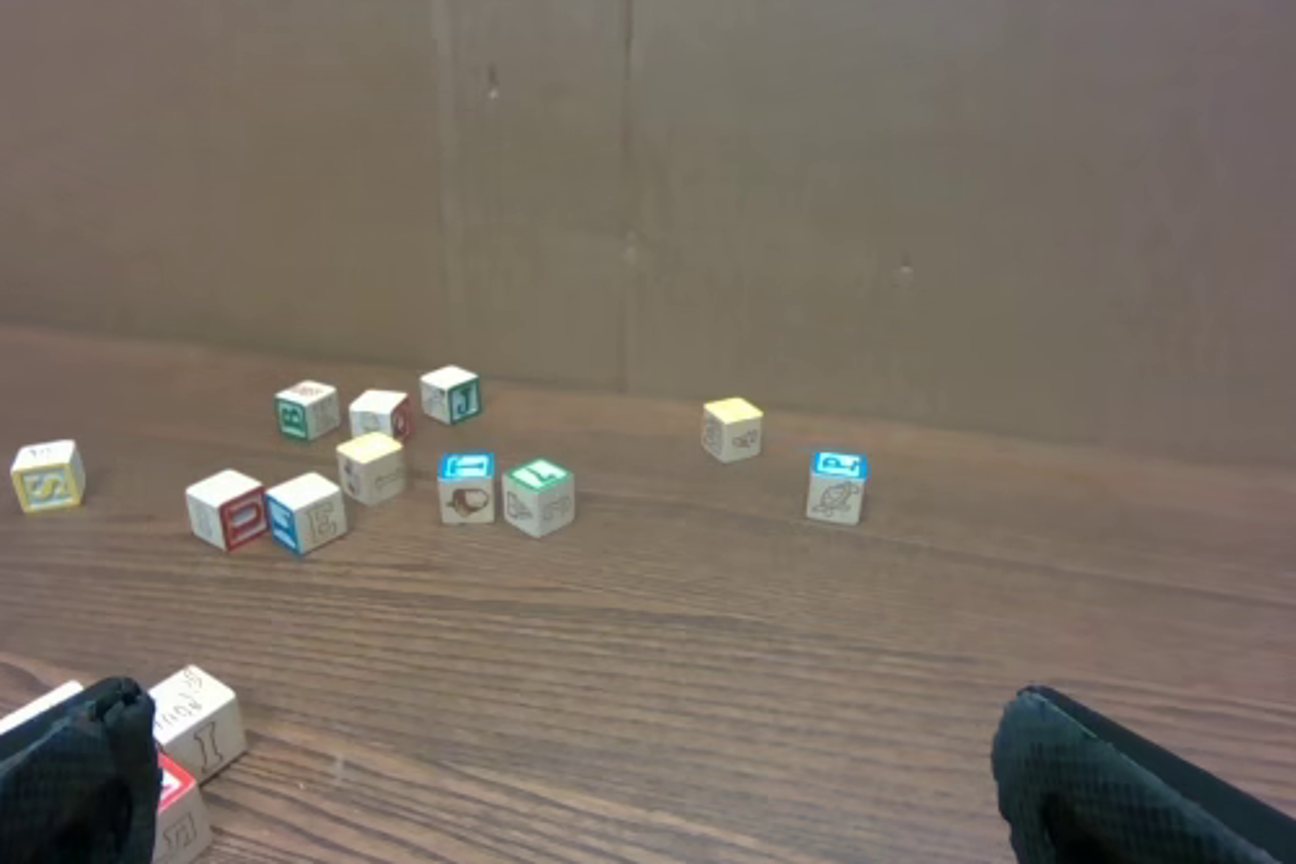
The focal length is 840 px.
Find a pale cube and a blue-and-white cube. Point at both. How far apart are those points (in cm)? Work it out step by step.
Pale cube: at (47, 472), depth ≈ 48.7 cm
Blue-and-white cube: at (836, 469), depth ≈ 46.9 cm
Gap across the image ≈ 45.5 cm
Depth gap = 48.7 - 46.9 = 1.8 cm
Straight-line distance = √(gap across the image² + depth gap²) = √(45.5² + 1.8²) = 45.5 cm
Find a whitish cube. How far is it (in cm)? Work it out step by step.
Location: (371, 456)
Opposite edges: (369, 436), (375, 503)
Apparent size = √((375 - 369)² + (503 - 436)²) = 67 px
True size ≈ 4.0 cm
Distance = focal length · true size / apparent size = 840 · 4.0 / 67 = 50.1 cm
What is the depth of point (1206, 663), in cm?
37.1
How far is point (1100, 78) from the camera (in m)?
0.472
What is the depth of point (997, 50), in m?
0.482
